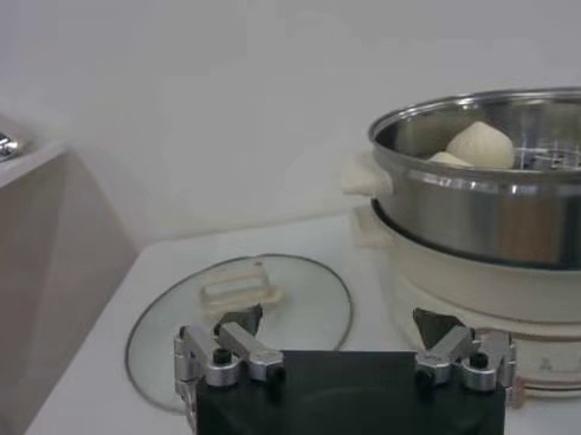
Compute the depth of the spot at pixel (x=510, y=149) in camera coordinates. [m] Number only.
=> 0.426
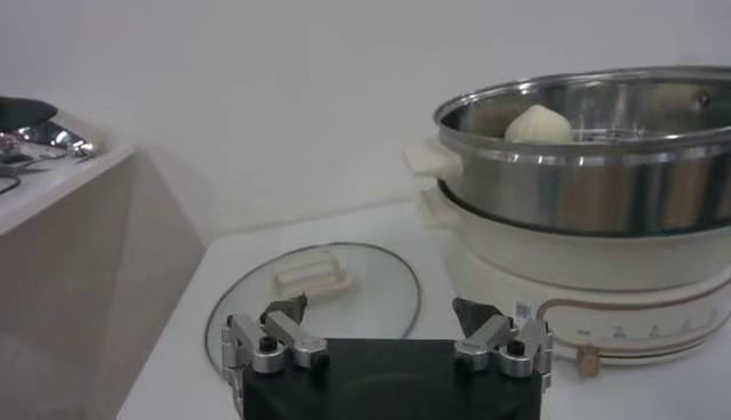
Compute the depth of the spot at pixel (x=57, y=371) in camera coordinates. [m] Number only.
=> 0.872
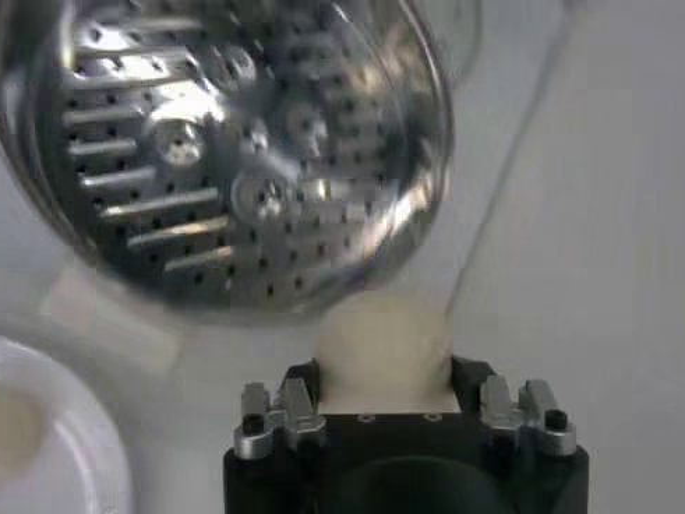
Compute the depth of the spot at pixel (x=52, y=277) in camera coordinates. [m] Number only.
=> 0.440
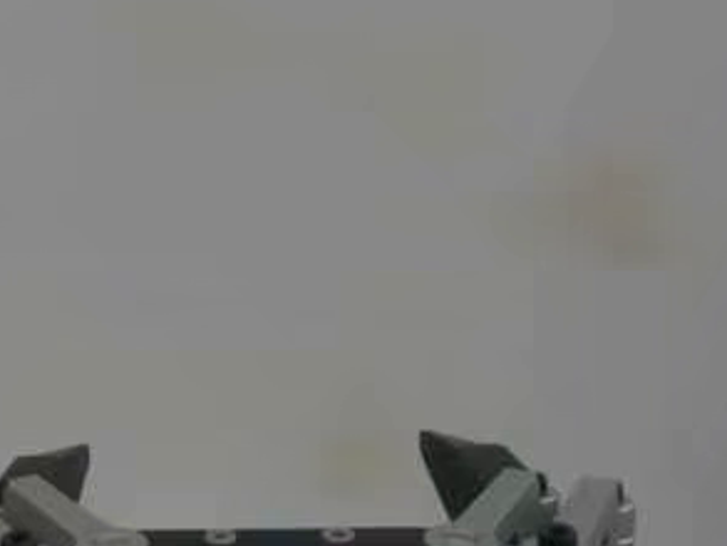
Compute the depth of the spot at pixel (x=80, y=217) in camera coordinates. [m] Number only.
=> 0.491
